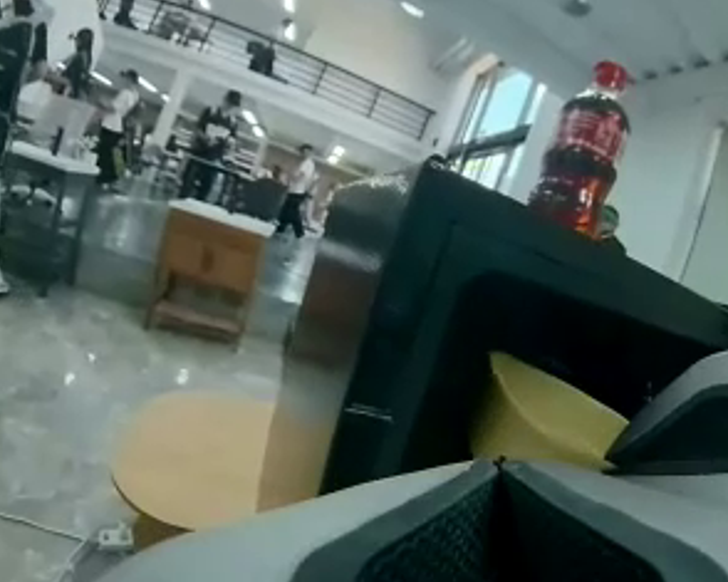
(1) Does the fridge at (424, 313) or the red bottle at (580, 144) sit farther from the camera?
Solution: the red bottle
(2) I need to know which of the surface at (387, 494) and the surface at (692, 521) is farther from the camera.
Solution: the surface at (387, 494)
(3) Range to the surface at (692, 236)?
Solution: 179.4 cm
